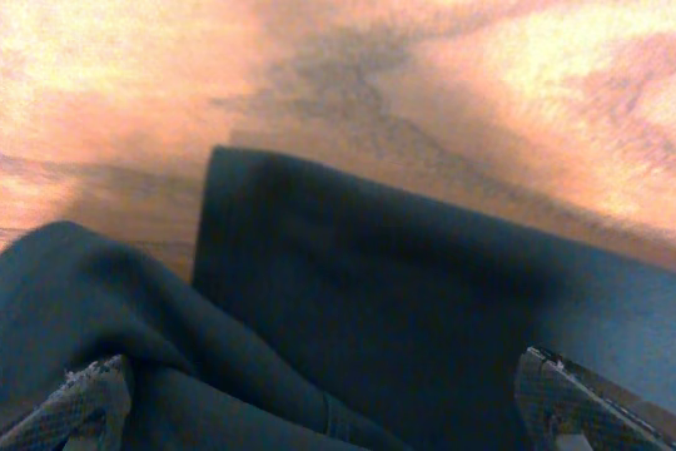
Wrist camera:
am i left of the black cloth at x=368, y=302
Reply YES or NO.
YES.

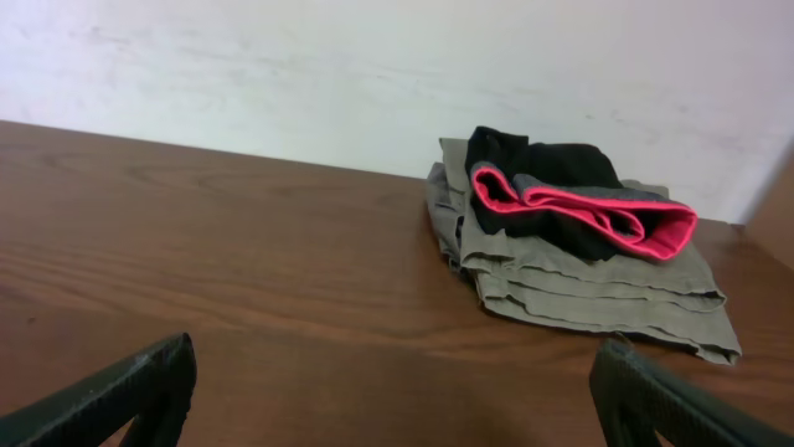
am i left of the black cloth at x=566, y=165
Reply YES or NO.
YES.

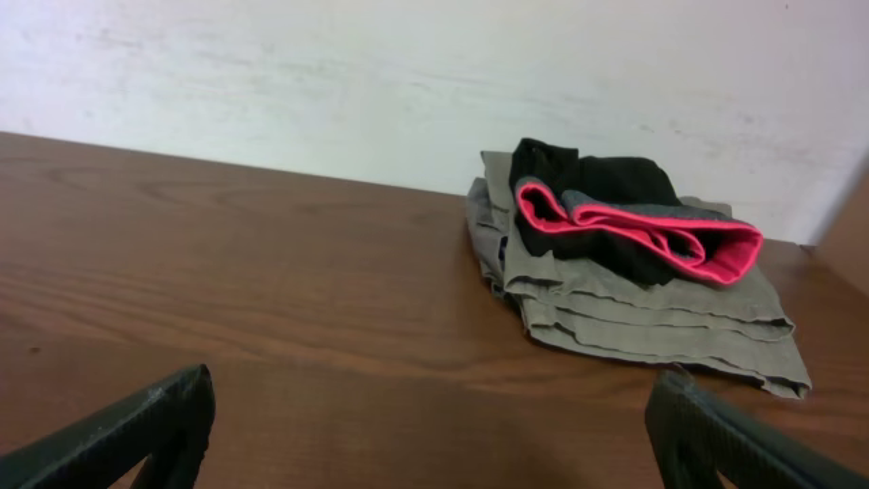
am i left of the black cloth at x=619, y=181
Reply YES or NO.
YES.

